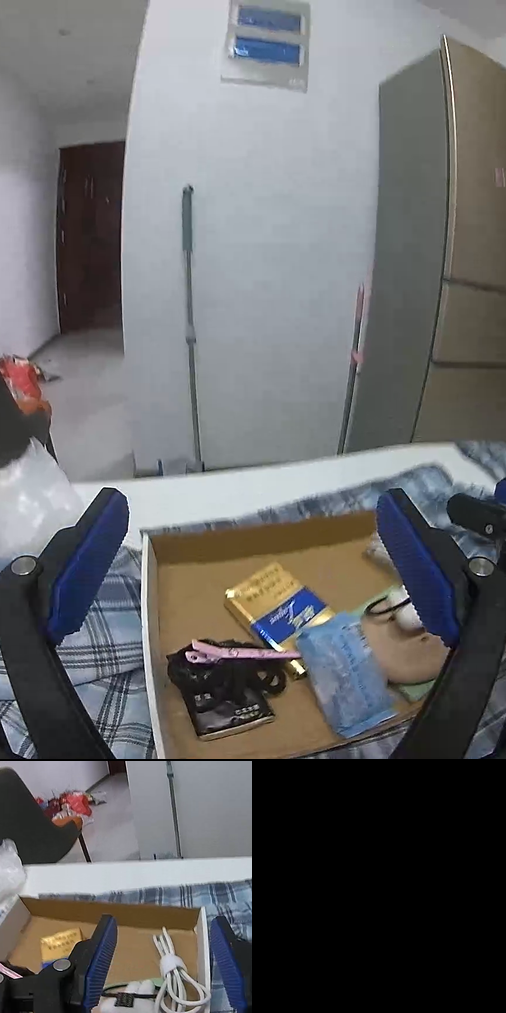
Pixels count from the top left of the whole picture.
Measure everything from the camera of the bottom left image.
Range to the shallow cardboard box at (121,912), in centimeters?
Approximately 26.6 centimeters
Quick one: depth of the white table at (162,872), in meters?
Approximately 0.363 meters
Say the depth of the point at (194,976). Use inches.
Approximately 8.6 inches
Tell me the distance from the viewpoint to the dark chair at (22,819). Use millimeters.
Approximately 880 millimeters
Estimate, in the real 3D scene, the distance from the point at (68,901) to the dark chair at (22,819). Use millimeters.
Approximately 764 millimeters
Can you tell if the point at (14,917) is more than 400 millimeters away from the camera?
Nope
